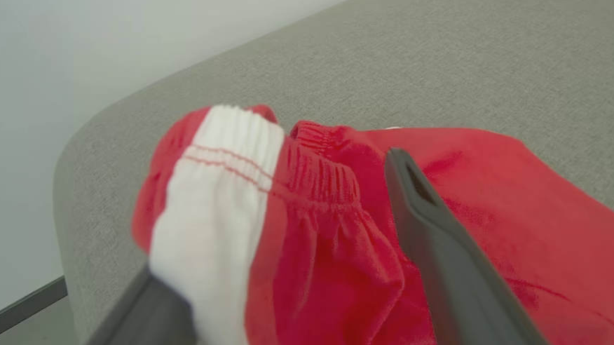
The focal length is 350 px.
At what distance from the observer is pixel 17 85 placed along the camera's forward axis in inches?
13.49

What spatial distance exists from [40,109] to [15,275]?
329 mm

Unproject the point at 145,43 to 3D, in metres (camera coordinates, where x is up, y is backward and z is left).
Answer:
(0.145, -0.378, 0.181)

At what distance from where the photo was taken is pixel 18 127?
0.376 m

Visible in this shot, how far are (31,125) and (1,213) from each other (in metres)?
0.160

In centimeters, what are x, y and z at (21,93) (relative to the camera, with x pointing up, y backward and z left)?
(8.3, -35.1, 30.1)

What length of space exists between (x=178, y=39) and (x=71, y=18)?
0.107 m

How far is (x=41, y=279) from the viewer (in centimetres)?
57.3

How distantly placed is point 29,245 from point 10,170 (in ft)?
0.531

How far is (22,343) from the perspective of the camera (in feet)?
1.546

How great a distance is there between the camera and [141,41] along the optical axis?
373 mm

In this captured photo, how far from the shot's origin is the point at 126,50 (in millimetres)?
372

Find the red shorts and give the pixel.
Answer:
(480,213)

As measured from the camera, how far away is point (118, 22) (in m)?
0.347

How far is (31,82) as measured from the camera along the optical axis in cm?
34.8
